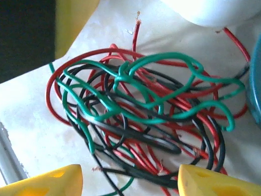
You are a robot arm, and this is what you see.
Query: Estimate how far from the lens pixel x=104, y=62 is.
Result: 18.4 cm
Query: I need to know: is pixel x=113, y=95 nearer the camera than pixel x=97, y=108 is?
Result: Yes
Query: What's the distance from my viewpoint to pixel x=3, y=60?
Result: 7.0 cm
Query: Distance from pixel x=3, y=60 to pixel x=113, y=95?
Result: 7.1 cm
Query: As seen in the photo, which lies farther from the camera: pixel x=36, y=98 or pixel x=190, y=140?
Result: Pixel x=36, y=98
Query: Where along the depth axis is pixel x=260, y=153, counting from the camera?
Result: 14.0 cm
